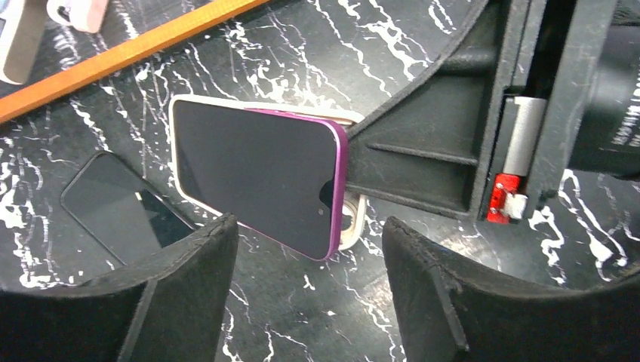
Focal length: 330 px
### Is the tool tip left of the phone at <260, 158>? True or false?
False

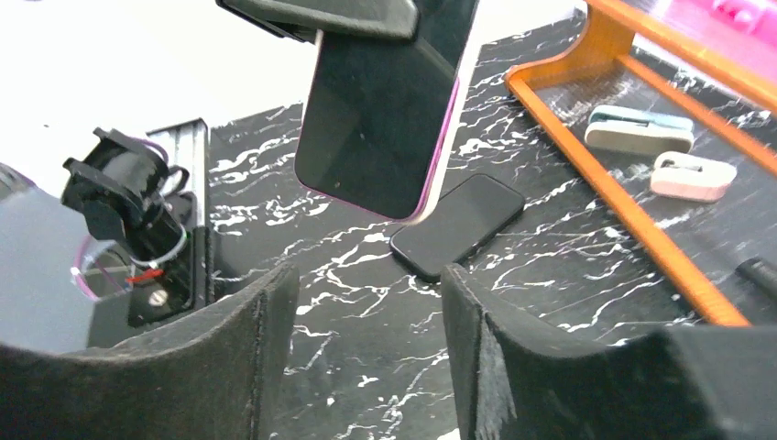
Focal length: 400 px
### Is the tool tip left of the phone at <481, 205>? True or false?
True

